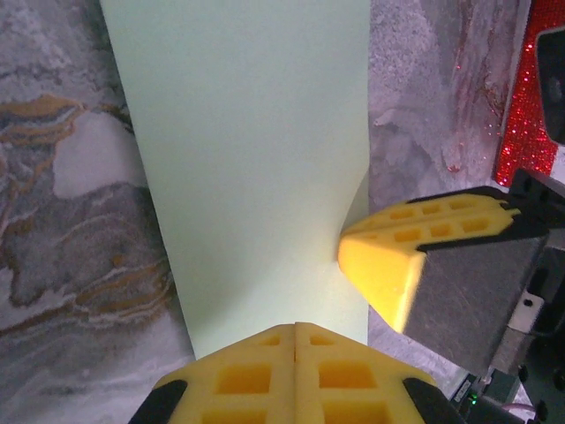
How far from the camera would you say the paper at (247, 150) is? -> Maybe 0.103 m.
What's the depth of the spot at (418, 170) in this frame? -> The spot at (418, 170) sits about 0.190 m away.
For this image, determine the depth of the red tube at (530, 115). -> Close to 0.258 m.
